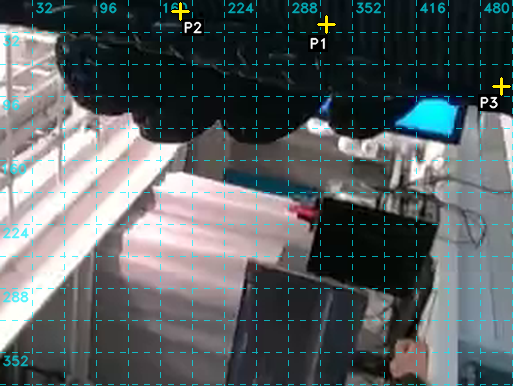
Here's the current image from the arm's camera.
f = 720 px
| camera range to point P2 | 7 centimeters. |
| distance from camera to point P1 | 7 centimeters. |
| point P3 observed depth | 7 centimeters. |
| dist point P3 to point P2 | 3 centimeters. |
